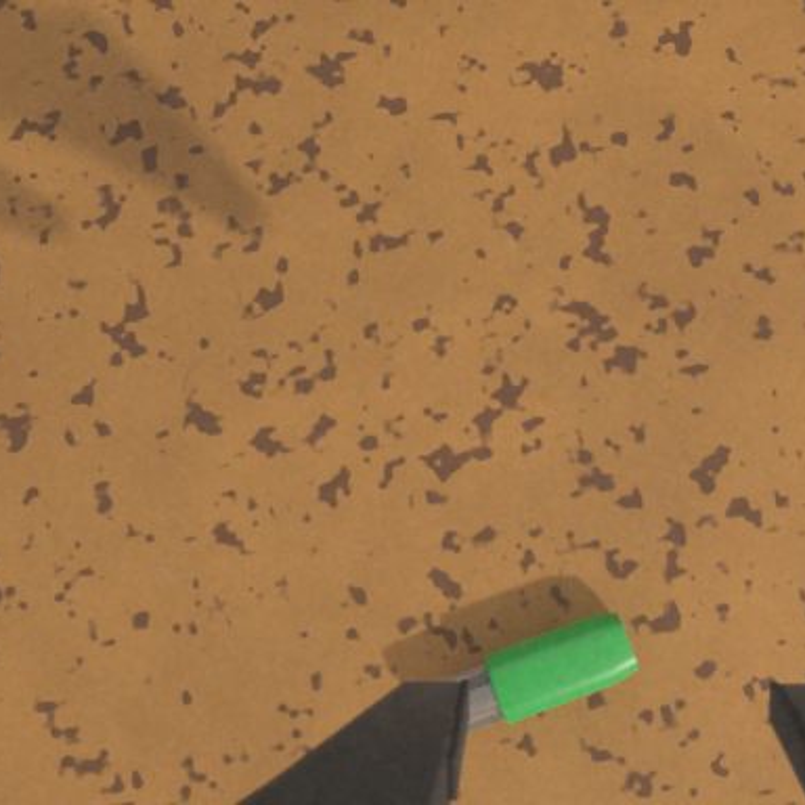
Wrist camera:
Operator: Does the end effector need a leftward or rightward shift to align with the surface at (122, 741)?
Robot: Left
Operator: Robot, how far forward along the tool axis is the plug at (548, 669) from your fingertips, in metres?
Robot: Approximately 0.073 m
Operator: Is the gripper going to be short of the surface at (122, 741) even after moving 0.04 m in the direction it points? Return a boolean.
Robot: True
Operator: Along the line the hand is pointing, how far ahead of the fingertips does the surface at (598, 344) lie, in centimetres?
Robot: Approximately 10.8 cm
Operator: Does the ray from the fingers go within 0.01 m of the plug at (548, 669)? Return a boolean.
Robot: False
